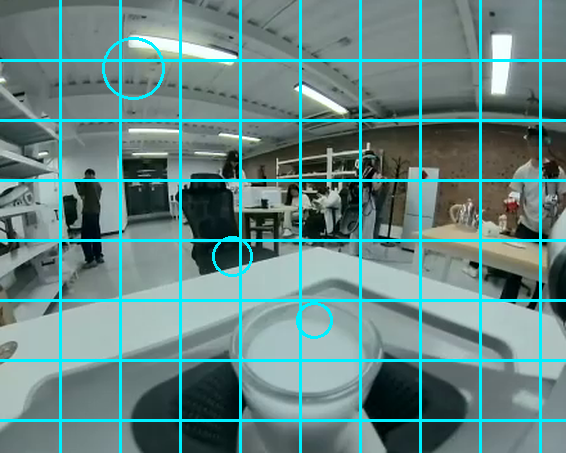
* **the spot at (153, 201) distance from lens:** 5.8 meters
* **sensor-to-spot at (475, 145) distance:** 2.3 meters
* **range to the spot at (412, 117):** 2.8 meters
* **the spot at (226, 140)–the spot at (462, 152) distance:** 5.8 meters
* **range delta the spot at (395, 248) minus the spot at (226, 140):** -2.7 meters
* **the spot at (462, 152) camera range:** 2.5 meters
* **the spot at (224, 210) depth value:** 1.6 meters
